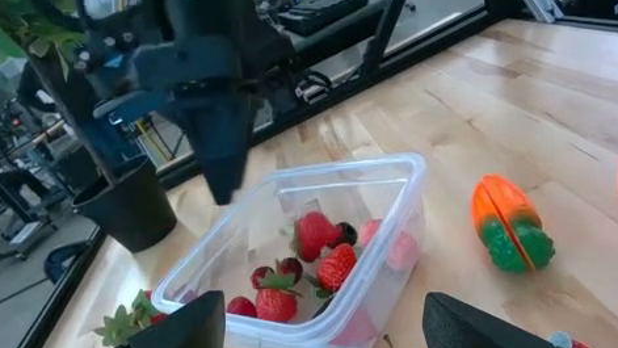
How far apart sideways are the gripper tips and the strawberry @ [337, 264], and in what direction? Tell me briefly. 2.4 cm to the right.
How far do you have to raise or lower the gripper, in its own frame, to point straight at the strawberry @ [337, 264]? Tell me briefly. It's 6.4 cm down.
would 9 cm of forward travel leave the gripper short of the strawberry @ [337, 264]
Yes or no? Yes
